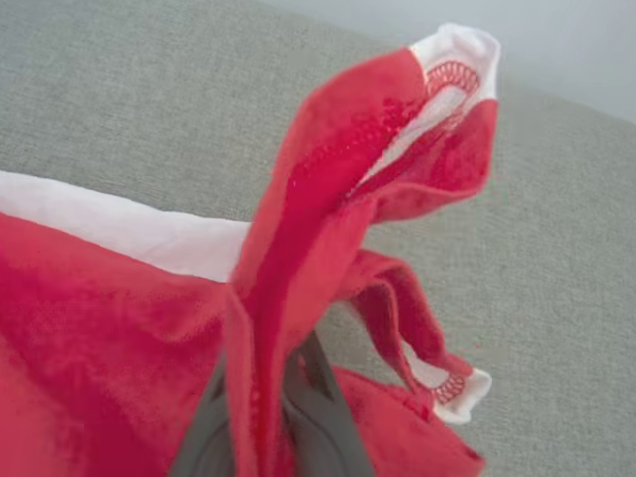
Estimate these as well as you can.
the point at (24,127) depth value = 0.224 metres
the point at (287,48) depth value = 0.310 metres
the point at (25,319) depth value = 0.171 metres
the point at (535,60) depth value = 0.499 metres
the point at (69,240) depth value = 0.188 metres
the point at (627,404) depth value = 0.254 metres
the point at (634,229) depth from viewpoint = 0.326 metres
